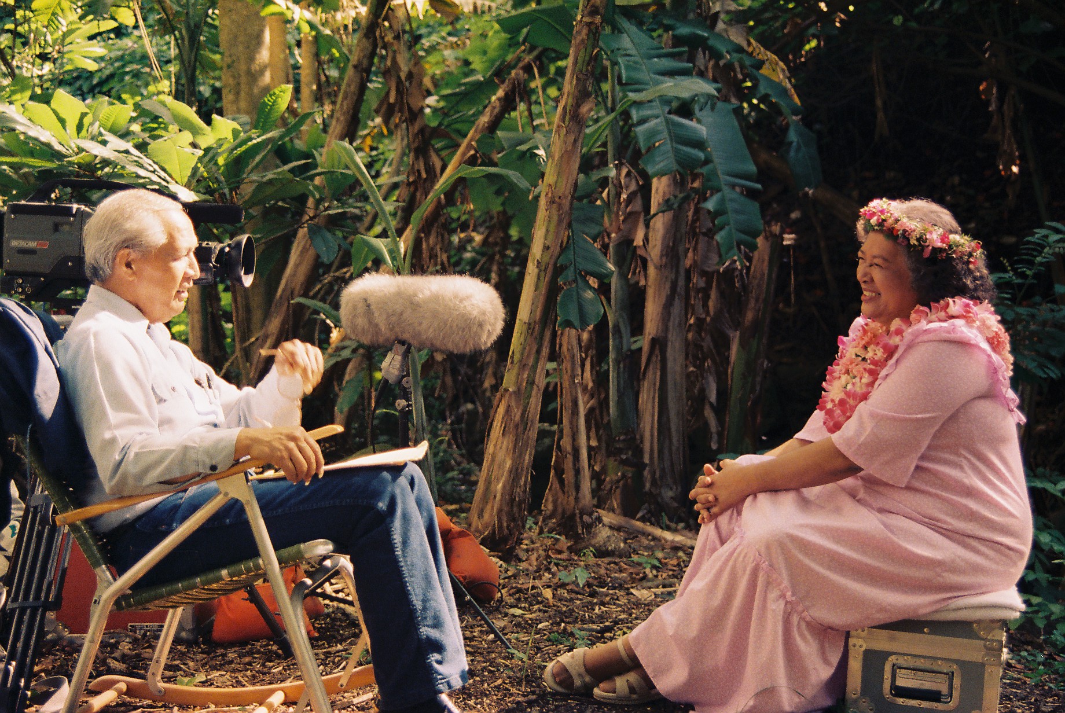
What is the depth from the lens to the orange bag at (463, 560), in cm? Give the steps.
Edges: (435, 511), (498, 590)
Actual span across the line of sight ≈ 33.7 cm
Apparent span = √((498 - 435)² + (590 - 511)²) = 101 px
Focal length ≈ 860 px
Depth = focal length · actual span / apparent span = 860 · 33.7 / 101 = 287.0 cm
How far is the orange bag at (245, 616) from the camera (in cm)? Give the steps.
Edges: (214, 612), (323, 604)
Actual span across the line of sight ≈ 33.2 cm
Apparent span = √((323 - 214)² + (612 - 604)²) = 109 px
Depth = focal length · actual span / apparent span = 860 · 33.2 / 109 = 261.9 cm
